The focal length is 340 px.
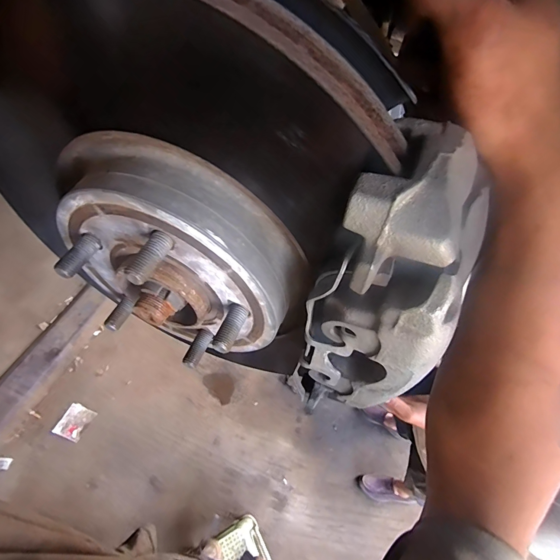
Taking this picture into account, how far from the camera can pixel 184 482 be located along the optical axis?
1.759 meters

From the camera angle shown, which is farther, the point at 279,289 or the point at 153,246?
the point at 279,289

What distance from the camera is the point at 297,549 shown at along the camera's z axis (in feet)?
5.354

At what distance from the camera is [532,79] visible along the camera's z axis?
14.3cm

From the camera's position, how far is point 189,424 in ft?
6.332

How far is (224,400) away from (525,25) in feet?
6.861

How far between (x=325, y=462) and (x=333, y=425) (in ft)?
0.644

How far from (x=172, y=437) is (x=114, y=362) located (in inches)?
25.20

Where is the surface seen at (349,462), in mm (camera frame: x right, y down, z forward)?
(378, 987, 1856)

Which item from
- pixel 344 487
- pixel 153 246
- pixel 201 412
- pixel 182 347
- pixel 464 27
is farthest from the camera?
pixel 182 347

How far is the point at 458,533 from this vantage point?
0.210 meters

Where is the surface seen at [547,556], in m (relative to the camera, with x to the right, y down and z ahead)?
(0.491, 0.508, 0.631)

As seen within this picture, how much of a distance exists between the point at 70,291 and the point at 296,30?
2.837 meters

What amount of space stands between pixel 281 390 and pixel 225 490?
0.596 metres

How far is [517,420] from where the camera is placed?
0.194 metres

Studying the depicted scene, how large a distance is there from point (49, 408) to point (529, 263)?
2465mm

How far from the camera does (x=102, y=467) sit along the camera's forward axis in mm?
1817

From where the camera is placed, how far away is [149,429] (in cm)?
193.4

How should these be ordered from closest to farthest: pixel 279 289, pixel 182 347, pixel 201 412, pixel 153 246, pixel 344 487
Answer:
pixel 153 246 → pixel 279 289 → pixel 344 487 → pixel 201 412 → pixel 182 347

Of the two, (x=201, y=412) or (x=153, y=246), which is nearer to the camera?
(x=153, y=246)

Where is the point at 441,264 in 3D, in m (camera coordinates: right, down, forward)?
(0.061, -0.006, 0.130)

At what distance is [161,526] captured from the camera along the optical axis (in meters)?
1.657
